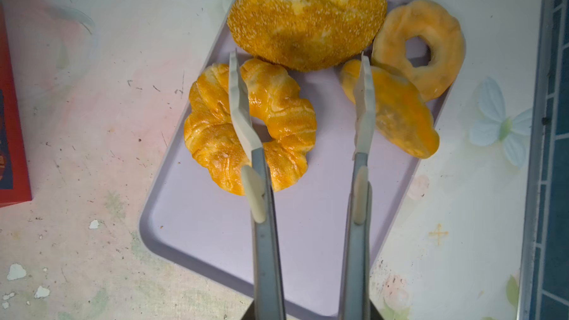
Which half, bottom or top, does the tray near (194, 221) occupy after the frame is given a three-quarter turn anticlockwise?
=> top
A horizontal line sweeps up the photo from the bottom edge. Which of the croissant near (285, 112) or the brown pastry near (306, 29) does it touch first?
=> the croissant
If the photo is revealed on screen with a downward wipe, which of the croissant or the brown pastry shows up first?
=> the brown pastry
